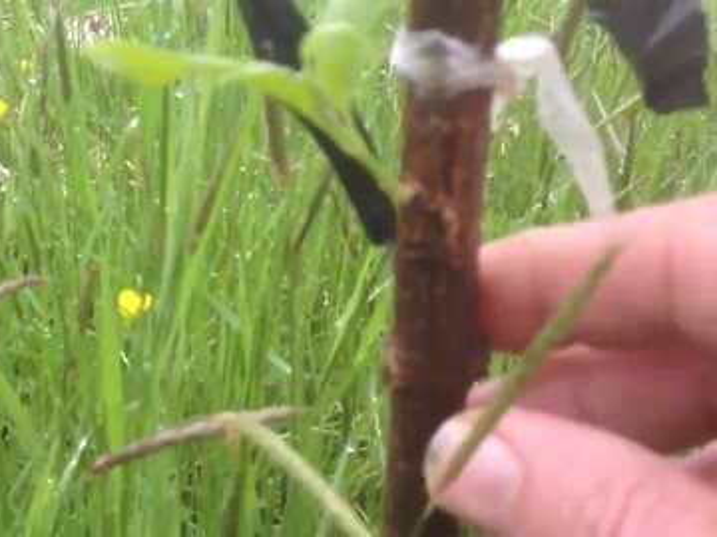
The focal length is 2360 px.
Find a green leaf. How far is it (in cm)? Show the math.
Pixel: (269, 80)
Opposite edges: (94, 44), (349, 100)
Size in the image = √((349 - 94)² + (100 - 44)²) = 261 px
Physical size ≈ 4.4 cm
Depth = focal length × physical size / size in the image = 2360 × 4.4 / 261 = 39.8 cm
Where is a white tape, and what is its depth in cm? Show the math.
Pixel: (510, 80)
Opposite edges: (401, 32), (606, 164)
Size in the image = √((606 - 401)² + (164 - 32)²) = 244 px
Physical size ≈ 4.7 cm
Depth = focal length × physical size / size in the image = 2360 × 4.7 / 244 = 45.5 cm
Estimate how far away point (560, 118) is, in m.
0.482
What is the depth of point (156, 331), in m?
0.656
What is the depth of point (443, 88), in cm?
44.0
